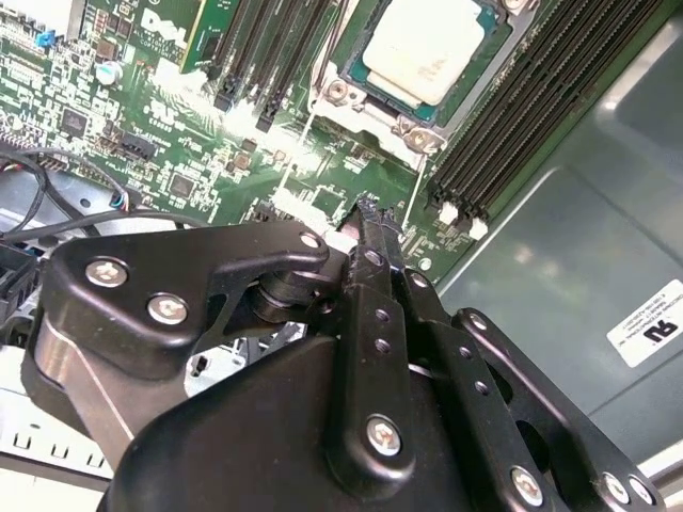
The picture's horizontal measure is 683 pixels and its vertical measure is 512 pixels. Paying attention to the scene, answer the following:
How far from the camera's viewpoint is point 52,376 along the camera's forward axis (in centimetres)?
7.1

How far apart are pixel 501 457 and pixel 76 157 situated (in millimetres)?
237

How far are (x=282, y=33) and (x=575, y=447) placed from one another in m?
0.185

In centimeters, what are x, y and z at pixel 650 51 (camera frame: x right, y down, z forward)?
(14.3, -9.3, 19.2)

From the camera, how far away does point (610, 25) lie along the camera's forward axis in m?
0.186

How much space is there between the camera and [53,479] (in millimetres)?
238

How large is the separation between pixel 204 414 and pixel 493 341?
8.0cm

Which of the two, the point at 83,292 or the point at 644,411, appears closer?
the point at 83,292

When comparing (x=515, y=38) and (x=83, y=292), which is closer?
(x=83, y=292)

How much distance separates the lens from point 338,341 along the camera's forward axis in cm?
8.5

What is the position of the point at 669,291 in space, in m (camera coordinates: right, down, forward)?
(0.111, 0.013, 0.141)

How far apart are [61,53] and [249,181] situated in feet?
0.334

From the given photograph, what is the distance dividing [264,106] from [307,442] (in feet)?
0.551

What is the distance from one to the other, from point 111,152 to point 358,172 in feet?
0.421

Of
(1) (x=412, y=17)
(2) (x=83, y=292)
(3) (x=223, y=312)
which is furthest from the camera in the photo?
(1) (x=412, y=17)

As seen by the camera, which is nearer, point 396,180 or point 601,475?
point 601,475

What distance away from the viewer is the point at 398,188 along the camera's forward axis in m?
0.232

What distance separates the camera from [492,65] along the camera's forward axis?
7.67 inches

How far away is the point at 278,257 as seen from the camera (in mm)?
101

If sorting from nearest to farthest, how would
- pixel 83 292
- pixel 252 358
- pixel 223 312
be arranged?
pixel 83 292 → pixel 223 312 → pixel 252 358

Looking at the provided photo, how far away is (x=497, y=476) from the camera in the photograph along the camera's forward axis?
0.211 ft

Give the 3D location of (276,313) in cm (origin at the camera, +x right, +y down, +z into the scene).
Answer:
(-1.6, 1.5, 10.9)

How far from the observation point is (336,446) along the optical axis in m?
0.060
